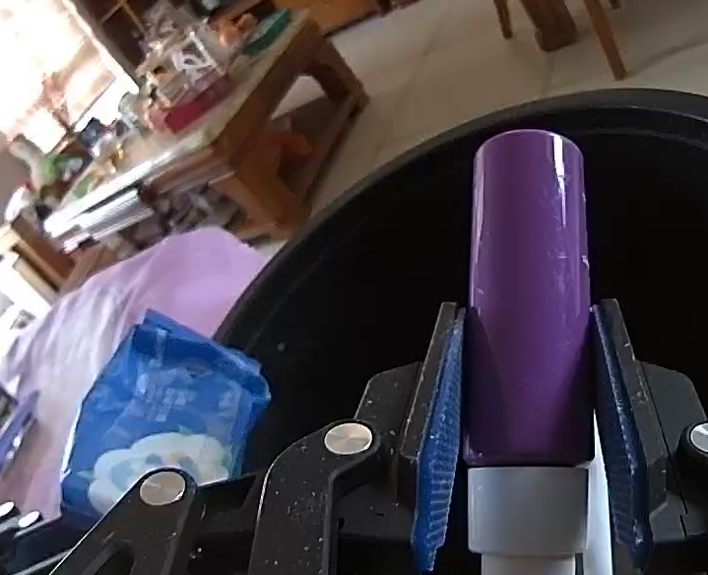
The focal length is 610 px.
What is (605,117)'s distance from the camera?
23.2cm

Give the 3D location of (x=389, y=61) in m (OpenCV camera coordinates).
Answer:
(0.133, -0.984, 2.563)

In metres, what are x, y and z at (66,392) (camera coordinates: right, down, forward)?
(-0.222, 0.085, 0.426)

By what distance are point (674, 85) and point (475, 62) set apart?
0.885m

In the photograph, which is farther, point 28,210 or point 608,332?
point 28,210

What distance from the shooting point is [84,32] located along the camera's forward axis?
396.9 centimetres

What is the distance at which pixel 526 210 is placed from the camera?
0.128 metres

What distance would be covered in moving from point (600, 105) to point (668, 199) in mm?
49

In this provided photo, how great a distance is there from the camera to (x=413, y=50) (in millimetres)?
2480

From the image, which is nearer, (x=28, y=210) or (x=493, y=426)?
(x=493, y=426)

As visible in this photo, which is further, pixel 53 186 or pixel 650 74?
pixel 53 186

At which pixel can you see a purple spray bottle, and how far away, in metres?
[527,299], 0.122 metres

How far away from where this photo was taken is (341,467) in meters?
0.088

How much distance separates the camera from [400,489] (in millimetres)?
84

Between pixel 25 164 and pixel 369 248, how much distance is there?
387.5cm

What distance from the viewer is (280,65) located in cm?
200.1

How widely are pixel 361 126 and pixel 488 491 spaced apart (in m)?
2.243

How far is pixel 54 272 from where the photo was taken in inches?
115.82
